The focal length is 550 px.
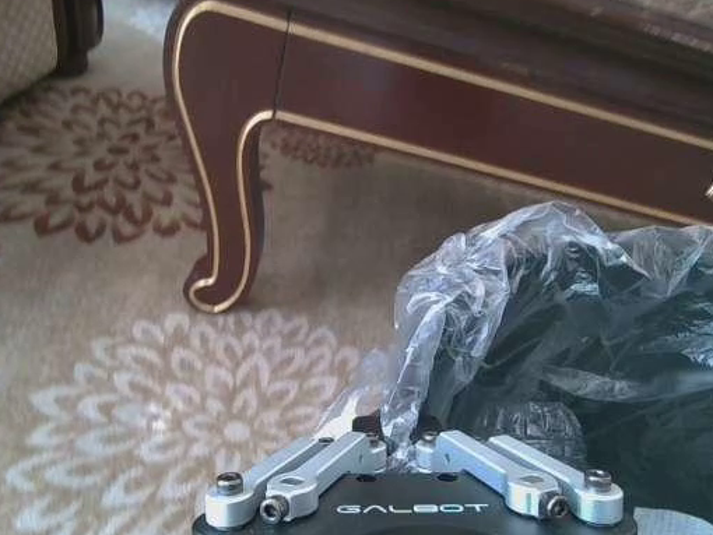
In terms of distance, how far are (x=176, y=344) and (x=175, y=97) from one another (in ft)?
1.019

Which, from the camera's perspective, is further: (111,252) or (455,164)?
(111,252)

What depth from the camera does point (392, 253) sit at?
1.005 m

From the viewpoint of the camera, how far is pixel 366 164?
1262 millimetres

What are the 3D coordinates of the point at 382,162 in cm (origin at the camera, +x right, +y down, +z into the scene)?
(5.9, -24.0, 128.3)

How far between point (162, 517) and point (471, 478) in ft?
1.579

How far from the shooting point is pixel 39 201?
0.883m

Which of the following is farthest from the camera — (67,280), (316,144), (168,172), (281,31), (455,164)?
(316,144)

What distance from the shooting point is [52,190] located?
91.4 centimetres

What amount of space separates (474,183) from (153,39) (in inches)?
37.56

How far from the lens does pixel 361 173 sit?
3.996 ft

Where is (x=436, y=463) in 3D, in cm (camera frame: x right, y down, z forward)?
(2.6, 6.4, 17.7)

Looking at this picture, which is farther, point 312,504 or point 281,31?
point 281,31

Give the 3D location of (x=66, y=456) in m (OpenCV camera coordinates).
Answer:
(-0.304, 0.198, 0.567)

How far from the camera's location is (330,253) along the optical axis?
3.149 feet

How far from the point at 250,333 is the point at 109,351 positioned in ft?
0.595

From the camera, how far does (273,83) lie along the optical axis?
58.3 centimetres

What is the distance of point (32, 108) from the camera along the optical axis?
43.46 inches

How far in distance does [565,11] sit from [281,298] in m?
0.531

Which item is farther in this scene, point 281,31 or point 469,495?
point 281,31

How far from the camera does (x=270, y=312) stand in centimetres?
81.0

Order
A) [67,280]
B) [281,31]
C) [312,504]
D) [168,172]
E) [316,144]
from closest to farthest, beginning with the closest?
1. [312,504]
2. [281,31]
3. [67,280]
4. [168,172]
5. [316,144]

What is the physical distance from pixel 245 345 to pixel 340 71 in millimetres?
377
